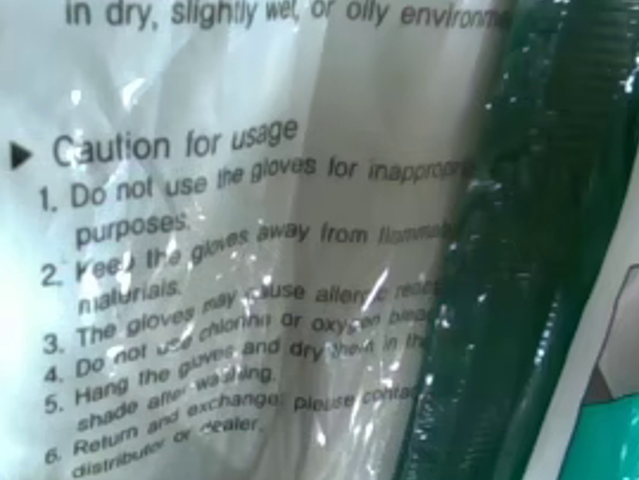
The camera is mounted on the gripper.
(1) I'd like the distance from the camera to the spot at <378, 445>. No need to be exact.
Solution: ~10 cm.
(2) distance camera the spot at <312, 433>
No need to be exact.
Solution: ~9 cm.
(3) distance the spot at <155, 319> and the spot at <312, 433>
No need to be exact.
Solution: ~3 cm.
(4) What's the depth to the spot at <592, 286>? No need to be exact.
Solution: ~10 cm.
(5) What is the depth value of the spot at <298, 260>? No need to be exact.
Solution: ~8 cm.
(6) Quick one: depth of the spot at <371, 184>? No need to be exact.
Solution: ~8 cm.
